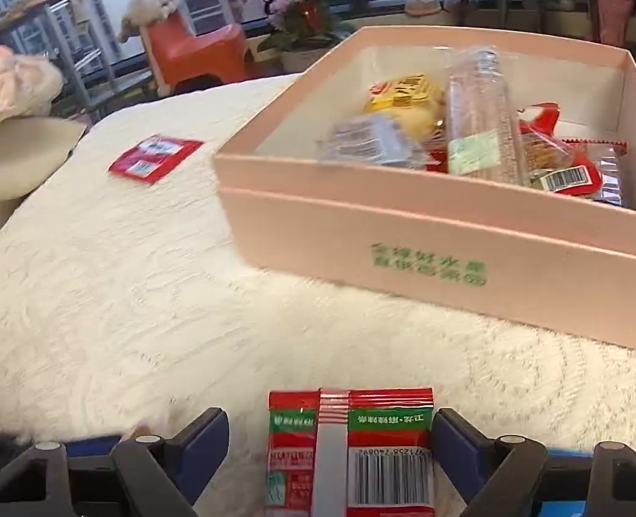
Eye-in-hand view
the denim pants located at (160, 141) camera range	Not in frame
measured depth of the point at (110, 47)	206.8 cm
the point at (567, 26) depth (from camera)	164.7 cm
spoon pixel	No spoon in view
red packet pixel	(350, 468)
